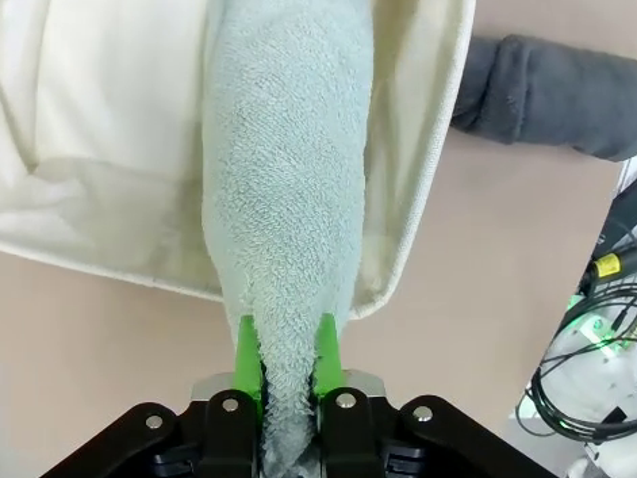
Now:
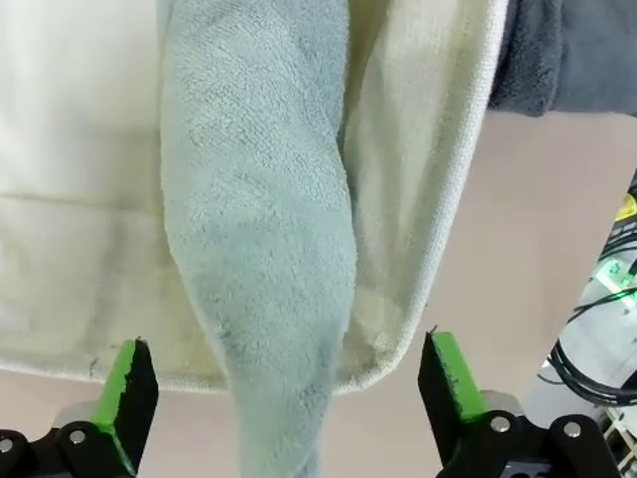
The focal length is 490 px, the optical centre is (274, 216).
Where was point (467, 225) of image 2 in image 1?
[455, 242]
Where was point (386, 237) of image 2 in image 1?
[384, 202]
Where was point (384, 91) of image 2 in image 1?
[391, 100]
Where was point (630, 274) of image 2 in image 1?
[613, 329]
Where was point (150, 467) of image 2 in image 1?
hidden
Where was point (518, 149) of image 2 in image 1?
[501, 181]
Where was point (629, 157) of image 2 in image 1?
[601, 201]
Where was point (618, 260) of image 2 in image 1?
[602, 317]
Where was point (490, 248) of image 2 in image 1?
[474, 267]
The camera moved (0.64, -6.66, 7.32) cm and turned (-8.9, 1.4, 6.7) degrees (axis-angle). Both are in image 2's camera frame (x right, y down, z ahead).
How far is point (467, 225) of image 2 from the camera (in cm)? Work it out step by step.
Match in image 1: (455, 242)
Lens distortion: too large to triangulate
Estimated depth ≈ 34.4 cm
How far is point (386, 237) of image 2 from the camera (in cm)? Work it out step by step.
Match in image 1: (384, 202)
Lens distortion: small
Without the rotation = (384, 202) rotated by (8.9, -1.4, -6.7) degrees = (367, 113)
Shift in y = 113 − 237 = -124 px
Pixels from centre = 113 − 216 = -103 px
Depth = (focal length × move down − pixels from centre × move ahead) / shift = (490 × (-6.66) − (-103) × 7.32) / (-124) = (-3263.4 − (-753.96)) / (-124) = -2509.44 / (-124) = 20.2 cm
